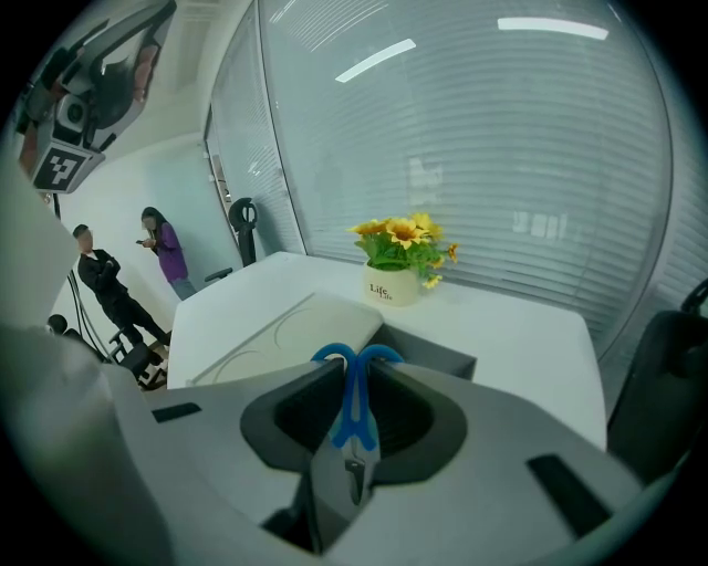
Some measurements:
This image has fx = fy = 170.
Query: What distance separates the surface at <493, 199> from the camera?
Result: 24.2 cm
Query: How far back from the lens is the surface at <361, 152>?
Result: 36.0 cm
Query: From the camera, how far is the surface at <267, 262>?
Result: 73.6 cm
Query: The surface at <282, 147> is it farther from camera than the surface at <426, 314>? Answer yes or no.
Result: Yes
